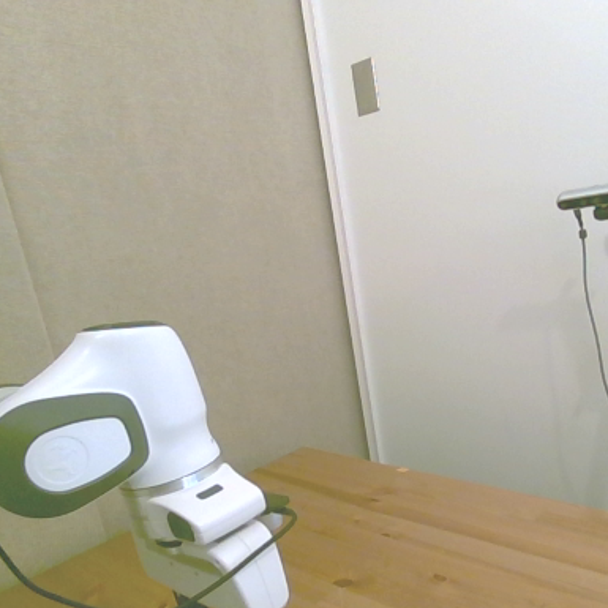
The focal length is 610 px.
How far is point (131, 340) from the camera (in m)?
0.48
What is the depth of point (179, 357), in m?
0.51
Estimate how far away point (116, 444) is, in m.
0.45
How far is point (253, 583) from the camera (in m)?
0.48
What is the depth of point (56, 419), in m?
0.43
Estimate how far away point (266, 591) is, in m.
0.49
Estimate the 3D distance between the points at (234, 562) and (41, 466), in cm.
15.4
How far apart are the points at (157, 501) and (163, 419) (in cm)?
6.8
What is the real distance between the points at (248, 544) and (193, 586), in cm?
10.1
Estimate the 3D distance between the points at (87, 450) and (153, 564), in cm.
20.2
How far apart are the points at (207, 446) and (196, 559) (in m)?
0.10
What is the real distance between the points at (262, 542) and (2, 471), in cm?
19.1
